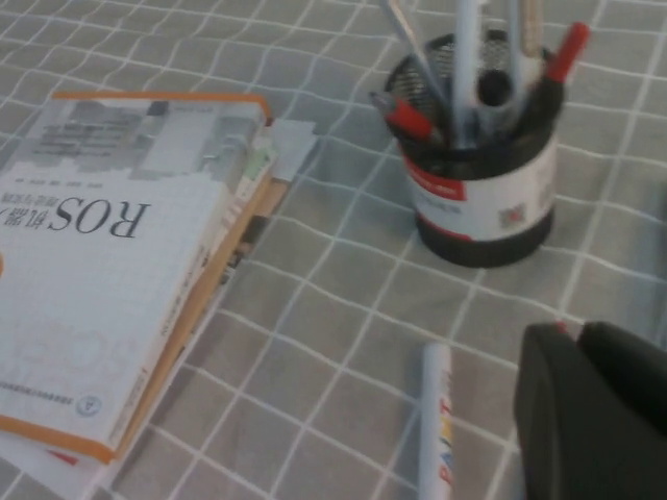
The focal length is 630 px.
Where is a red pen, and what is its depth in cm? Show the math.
Location: (394, 109)
Edges: (401, 129), (414, 108)
Size in the image = sqrt((414 - 401)**2 + (129 - 108)**2) = 25 px
Actual size ~ 1.2 cm
Distance from the camera = focal length * actual size / size in the image = 630 * 1.2 / 25 = 30.2 cm
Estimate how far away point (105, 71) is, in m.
0.58
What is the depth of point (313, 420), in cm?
33.7
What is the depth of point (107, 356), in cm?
34.0
